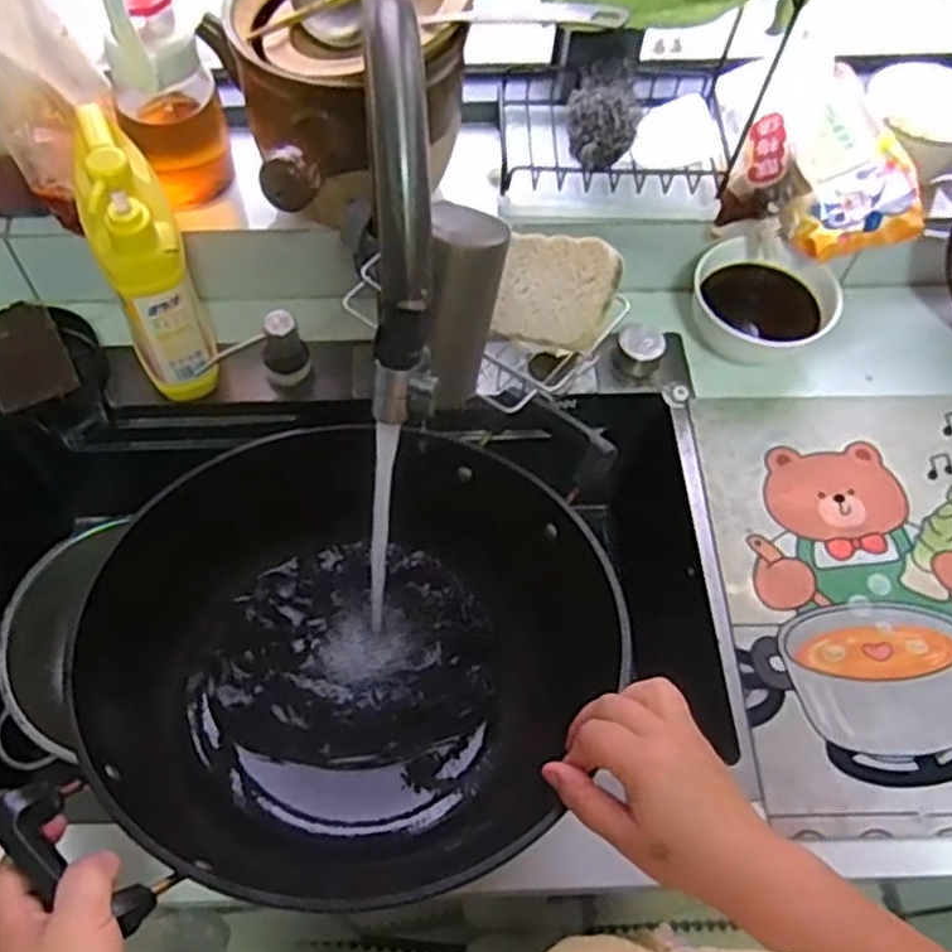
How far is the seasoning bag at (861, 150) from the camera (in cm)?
76.9
